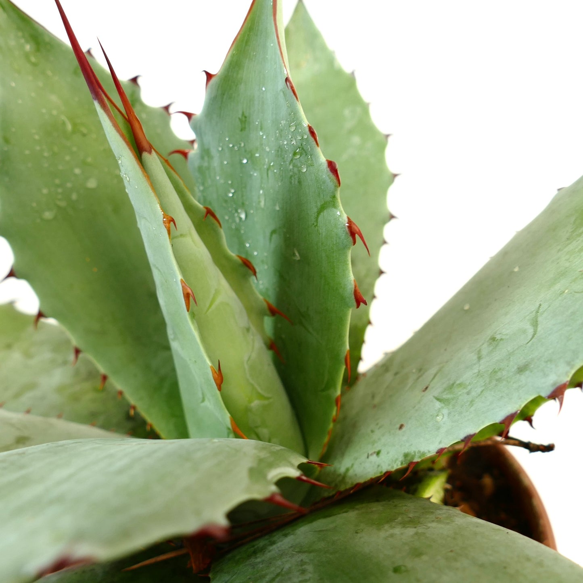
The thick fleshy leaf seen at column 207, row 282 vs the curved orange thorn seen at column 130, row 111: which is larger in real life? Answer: thick fleshy leaf
